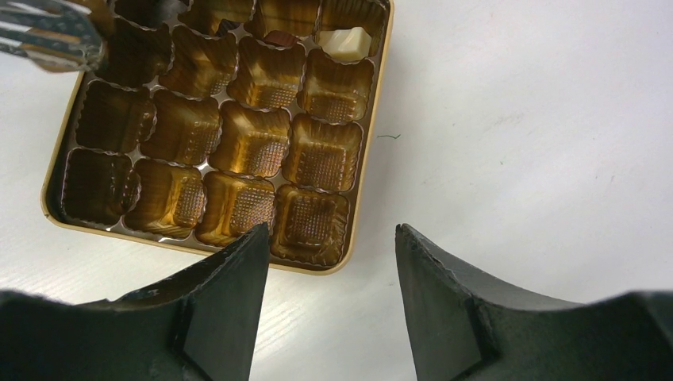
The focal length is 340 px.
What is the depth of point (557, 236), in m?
0.24
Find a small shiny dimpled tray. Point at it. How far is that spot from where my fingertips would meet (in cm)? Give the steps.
Where the fingertips would meet: pixel (331, 230), depth: about 15.0 cm
Small shiny dimpled tray: pixel (201, 172), depth: about 19.3 cm
Forward = object depth - fingertip depth = 19.3 - 15.0 = 4.3 cm
Right of the fingertips: about -7.3 cm
Down from the fingertips: about -2.8 cm
Total distance = sqrt(forward^2 + right^2 + down^2) = sqrt(4.3^2 + (-7.3)^2 + (-2.8)^2) = 8.9 cm
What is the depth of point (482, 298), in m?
0.07
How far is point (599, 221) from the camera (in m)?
0.24
